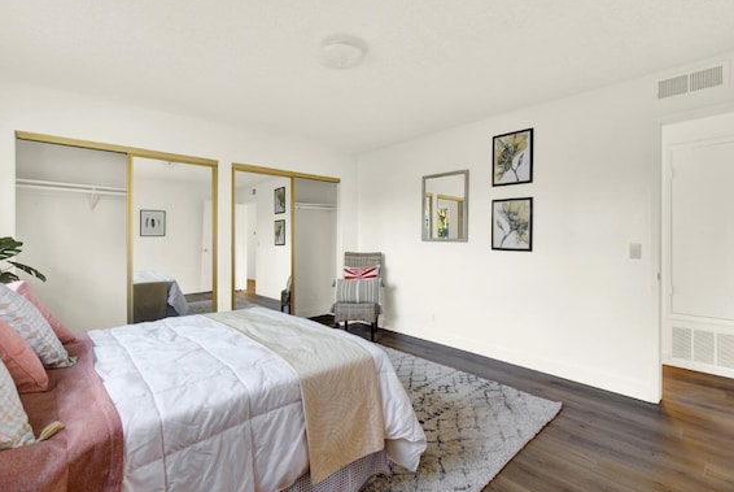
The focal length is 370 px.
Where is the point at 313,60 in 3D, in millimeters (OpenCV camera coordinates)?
(-372, -1310, 2587)

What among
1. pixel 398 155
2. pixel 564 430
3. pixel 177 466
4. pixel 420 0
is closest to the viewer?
pixel 177 466

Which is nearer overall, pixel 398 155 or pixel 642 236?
pixel 642 236

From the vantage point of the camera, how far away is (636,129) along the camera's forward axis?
2747mm

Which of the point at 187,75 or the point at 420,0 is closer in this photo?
the point at 420,0

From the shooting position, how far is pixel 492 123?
12.1ft

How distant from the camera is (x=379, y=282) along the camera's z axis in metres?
4.60

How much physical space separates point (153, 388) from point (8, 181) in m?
2.78

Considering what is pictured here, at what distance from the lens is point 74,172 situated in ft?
10.9

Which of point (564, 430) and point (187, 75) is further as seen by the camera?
point (187, 75)

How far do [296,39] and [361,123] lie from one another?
1722 millimetres

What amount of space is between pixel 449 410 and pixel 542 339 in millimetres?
1336

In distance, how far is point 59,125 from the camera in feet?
10.5

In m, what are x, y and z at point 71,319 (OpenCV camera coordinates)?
(-2.59, 0.65, 3.36)

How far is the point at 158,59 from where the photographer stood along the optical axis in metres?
2.60

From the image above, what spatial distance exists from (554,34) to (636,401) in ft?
8.83

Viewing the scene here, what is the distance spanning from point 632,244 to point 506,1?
2064mm

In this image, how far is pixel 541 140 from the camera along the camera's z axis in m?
3.30

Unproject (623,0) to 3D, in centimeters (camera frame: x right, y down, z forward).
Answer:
(135, -129, 185)

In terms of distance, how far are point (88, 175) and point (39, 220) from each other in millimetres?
521

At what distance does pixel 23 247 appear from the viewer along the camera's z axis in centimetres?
312

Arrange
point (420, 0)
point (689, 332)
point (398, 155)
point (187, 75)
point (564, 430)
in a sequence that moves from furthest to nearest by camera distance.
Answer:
point (398, 155) > point (689, 332) > point (187, 75) > point (564, 430) > point (420, 0)

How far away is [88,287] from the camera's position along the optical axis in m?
3.41
